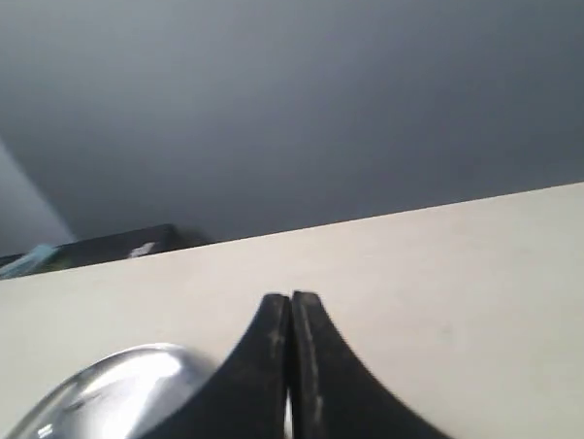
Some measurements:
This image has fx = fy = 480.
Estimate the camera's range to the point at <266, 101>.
The camera is 86.6 cm from the point at <266, 101>.
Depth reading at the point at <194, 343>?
I'd say 56.6 cm.
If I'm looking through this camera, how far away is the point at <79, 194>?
It's 113.4 cm away.
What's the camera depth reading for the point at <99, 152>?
That's 103.2 cm.
